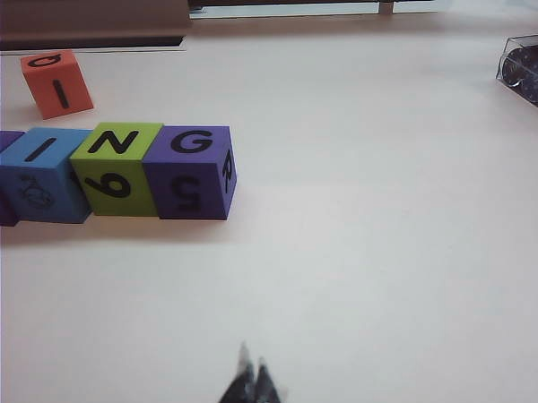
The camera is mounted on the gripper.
How far would the fingers have to move in a straight line to touch the magenta block at (188, 160)? Spell it out.

Eight inches

How far would the fingers have to move in a straight line to touch the blue block at (42, 190)? Spell it out.

Ten inches

How far would the fingers have to move in a straight line to touch the orange block at (52, 73)? Spell it out.

Seventeen inches

